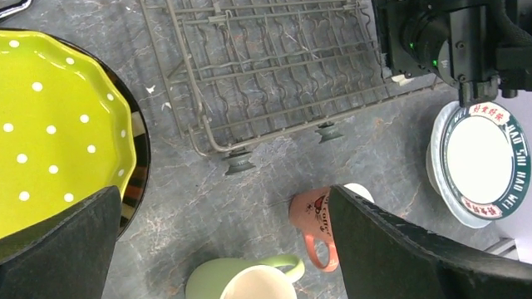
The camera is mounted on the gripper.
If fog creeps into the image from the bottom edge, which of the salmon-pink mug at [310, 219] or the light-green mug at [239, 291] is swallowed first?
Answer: the light-green mug
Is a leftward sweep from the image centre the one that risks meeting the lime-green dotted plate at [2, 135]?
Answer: yes
